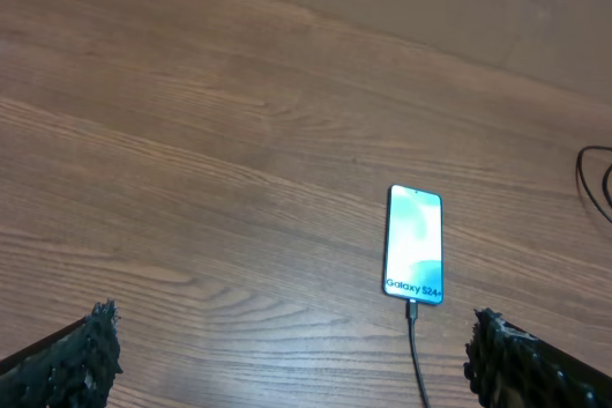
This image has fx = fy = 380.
The real-world width of the phone is close to 3 in.
The phone has a depth from the camera of 19 in.
